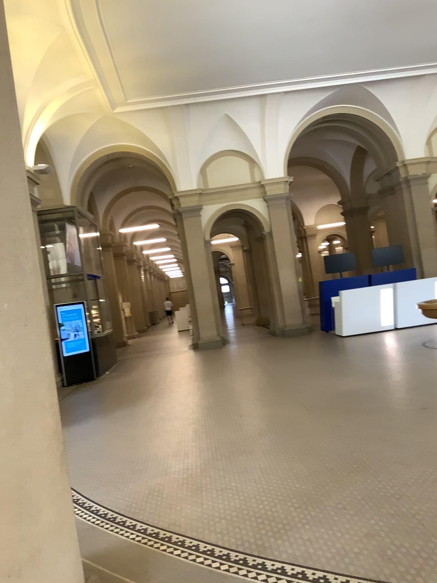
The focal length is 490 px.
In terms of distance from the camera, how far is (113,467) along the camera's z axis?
15.1ft

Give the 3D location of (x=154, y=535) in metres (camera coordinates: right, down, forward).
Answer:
(-0.42, 1.61, 3.19)

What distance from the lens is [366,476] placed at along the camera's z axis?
11.8 feet

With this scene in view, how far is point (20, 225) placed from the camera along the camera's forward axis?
82.4 inches

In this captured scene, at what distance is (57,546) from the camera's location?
206 cm

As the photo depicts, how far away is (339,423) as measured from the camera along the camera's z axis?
4.83 metres

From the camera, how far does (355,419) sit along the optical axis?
4.89 m

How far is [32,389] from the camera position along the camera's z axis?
2049mm

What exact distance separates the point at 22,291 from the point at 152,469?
9.35 ft

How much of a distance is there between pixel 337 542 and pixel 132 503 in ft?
5.43

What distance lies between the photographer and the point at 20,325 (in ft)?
6.66

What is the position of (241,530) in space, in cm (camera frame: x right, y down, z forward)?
(14, 153, 308)

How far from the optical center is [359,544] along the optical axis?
8.96ft

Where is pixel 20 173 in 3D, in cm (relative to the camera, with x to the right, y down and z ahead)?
(-88, -51, 214)

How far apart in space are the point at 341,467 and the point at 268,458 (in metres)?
0.68
